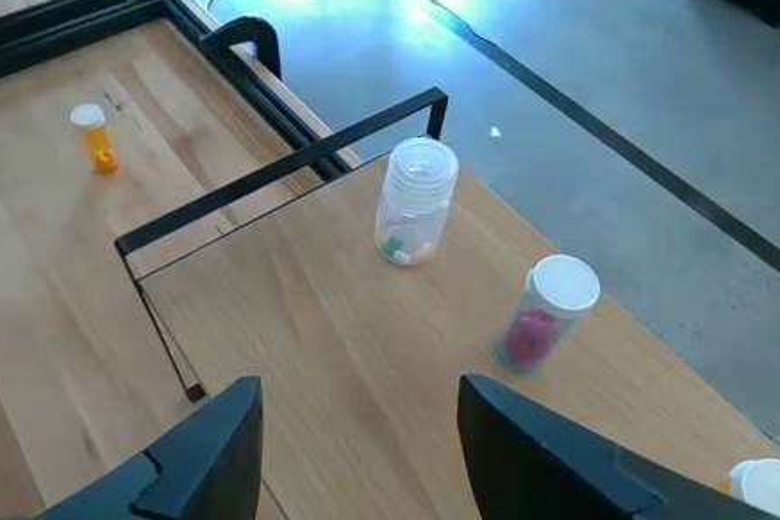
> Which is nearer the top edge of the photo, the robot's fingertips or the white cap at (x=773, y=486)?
the robot's fingertips
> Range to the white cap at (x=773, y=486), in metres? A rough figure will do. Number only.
0.19
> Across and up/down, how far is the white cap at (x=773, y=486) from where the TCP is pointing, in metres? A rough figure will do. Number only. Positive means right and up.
0.14, -0.07
